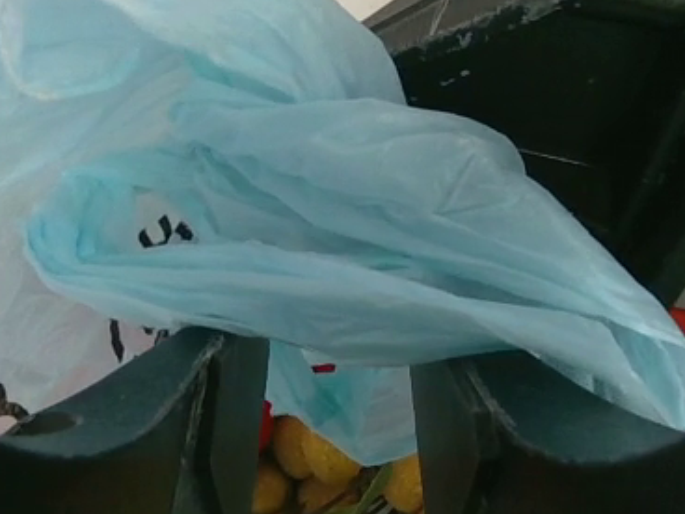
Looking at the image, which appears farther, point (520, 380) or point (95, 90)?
point (95, 90)

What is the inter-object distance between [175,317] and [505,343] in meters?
0.049

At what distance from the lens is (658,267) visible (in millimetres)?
108

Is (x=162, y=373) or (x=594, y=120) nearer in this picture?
(x=162, y=373)

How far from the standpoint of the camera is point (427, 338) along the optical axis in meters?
0.102

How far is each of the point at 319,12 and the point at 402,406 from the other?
76mm

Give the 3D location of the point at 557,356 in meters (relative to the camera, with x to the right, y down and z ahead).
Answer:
(0.029, 0.013, 0.098)

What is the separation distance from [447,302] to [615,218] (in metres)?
0.037

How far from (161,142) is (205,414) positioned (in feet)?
0.188

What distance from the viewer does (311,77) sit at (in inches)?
4.59

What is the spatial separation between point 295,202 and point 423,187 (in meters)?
0.021

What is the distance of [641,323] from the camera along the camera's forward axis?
101mm

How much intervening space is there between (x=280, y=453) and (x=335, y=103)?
0.655 feet

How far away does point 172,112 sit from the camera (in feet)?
0.395

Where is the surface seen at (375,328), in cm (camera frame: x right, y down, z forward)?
(0.5, 1.0, 10.3)

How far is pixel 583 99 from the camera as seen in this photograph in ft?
0.365

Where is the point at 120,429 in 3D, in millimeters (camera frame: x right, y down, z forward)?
(-22, 17, 75)

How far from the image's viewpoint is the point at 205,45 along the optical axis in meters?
0.114

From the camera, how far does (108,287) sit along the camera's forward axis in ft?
0.377

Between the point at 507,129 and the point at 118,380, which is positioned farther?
the point at 507,129

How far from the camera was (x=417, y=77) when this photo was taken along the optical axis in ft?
0.378
